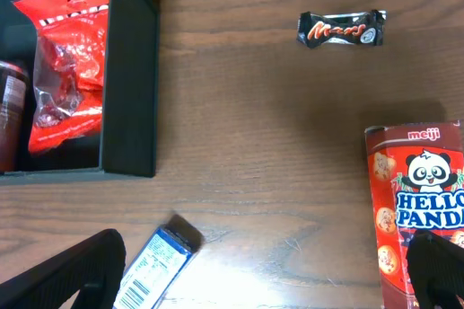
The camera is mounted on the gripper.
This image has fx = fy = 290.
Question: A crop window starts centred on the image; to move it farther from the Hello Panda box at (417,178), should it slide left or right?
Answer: Left.

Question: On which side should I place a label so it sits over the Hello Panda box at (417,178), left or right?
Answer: Right.

